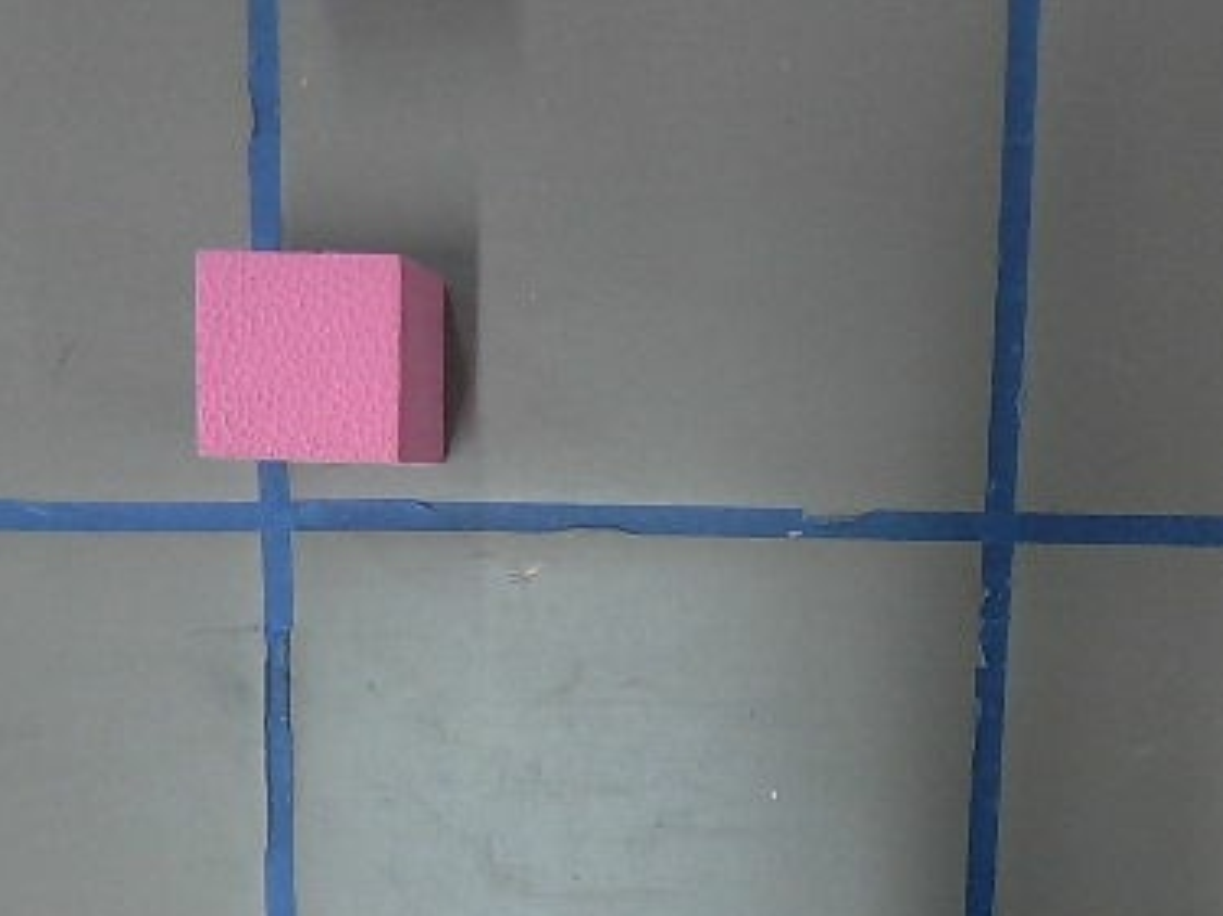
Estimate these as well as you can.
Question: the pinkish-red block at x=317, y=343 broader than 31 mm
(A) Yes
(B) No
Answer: (A)

